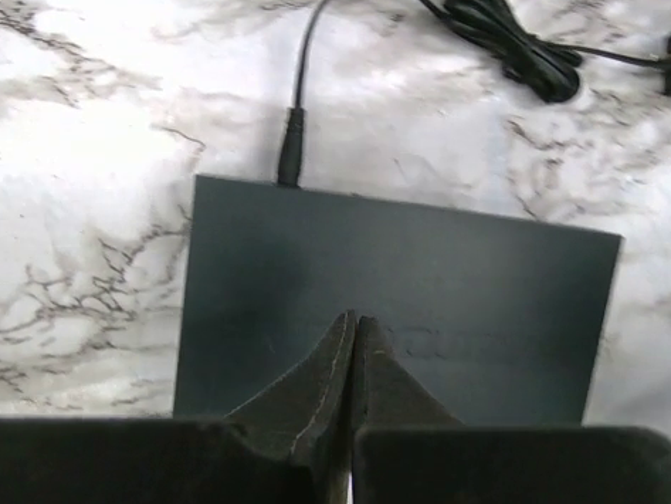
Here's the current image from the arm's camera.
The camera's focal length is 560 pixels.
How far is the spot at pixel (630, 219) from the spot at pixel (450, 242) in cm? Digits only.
9.9
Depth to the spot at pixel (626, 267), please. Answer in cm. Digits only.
23.8
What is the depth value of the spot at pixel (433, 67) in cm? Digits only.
20.7
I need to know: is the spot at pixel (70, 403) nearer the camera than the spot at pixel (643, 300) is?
yes
